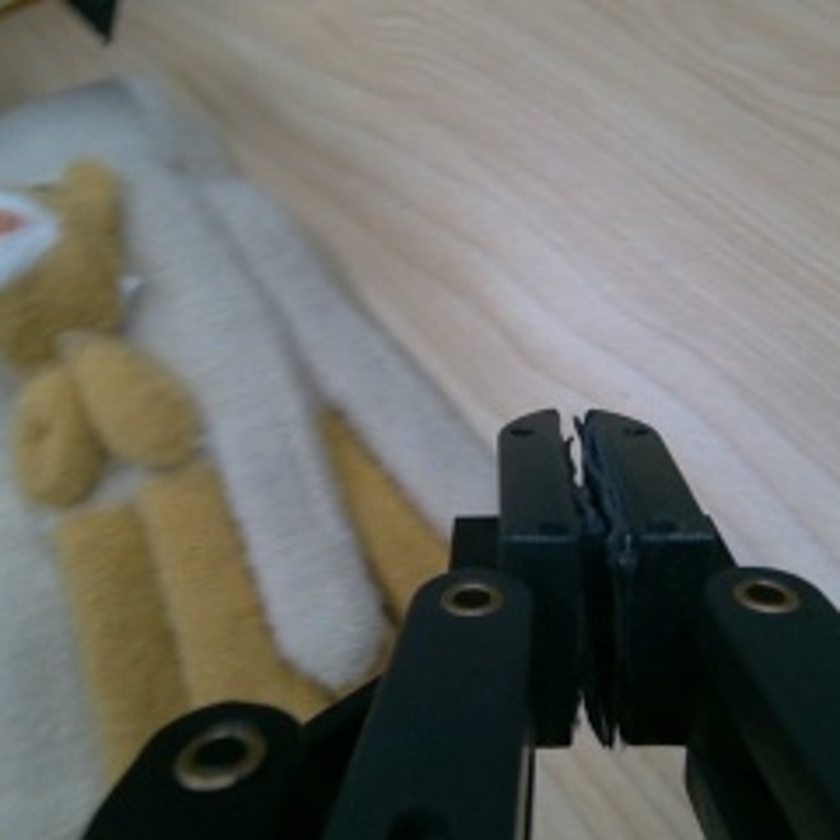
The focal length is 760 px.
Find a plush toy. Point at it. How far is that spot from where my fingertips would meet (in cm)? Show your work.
Where the fingertips would meet: at (566, 464), depth ≈ 11.2 cm
Plush toy: at (113, 467), depth ≈ 14.8 cm
Ahead = object depth - fingertip depth = 14.8 - 11.2 = 3.6 cm
Right of the fingertips ≈ -8.6 cm
Down from the fingertips ≈ 0.3 cm
Distance = √(ahead² + right² + down²) = √(3.6² + (-8.6)² + 0.3²) = 9.3 cm
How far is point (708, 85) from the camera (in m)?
0.23
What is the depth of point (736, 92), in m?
0.23
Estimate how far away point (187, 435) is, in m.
0.15
